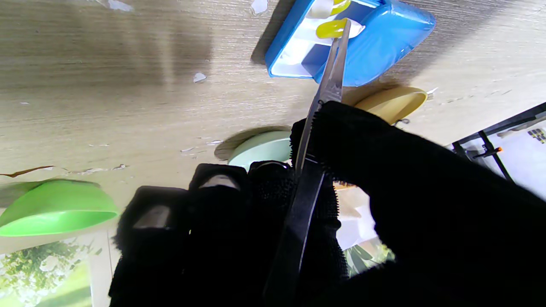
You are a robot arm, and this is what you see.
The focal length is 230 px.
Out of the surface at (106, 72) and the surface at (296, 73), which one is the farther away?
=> the surface at (296, 73)
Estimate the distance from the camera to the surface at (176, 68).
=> 14 centimeters
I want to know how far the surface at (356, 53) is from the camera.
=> 15 centimeters
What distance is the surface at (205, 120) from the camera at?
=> 20 centimeters
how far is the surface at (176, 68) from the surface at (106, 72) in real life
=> 4 centimeters
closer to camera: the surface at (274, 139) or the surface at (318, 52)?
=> the surface at (318, 52)
